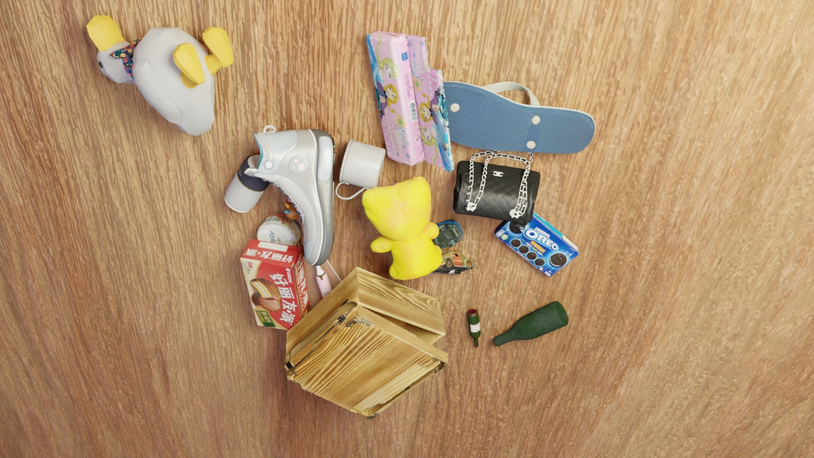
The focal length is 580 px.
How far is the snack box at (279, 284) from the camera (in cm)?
126.5
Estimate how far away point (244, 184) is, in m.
1.132
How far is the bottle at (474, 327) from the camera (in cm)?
129.6
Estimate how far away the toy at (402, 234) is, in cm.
108.3
